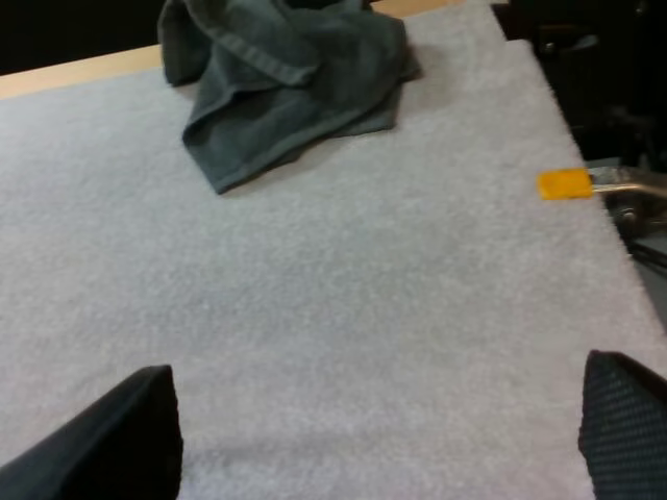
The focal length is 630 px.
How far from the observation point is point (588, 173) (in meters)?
0.461

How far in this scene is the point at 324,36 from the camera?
56.6 centimetres

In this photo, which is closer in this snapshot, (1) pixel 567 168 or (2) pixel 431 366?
(2) pixel 431 366

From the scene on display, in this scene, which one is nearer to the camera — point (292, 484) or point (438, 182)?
point (292, 484)

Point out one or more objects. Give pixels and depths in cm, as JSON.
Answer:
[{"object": "crumpled towel", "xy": [287, 84], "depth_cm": 56.5}]

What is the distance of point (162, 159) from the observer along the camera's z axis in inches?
22.31

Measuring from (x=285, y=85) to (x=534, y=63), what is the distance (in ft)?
0.732

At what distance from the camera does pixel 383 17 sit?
1.949 feet

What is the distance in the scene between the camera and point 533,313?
396 mm

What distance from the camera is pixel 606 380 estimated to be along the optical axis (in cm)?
10.5

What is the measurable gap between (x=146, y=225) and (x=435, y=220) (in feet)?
0.756

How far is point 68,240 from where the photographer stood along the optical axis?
0.516m

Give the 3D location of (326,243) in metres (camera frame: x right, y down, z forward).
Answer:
(-0.010, -0.012, 0.465)

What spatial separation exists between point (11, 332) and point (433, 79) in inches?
15.88

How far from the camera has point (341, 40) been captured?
566 mm

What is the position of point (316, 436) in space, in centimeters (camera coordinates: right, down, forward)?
(-1.4, 10.2, 36.5)

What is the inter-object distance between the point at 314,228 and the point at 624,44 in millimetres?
849
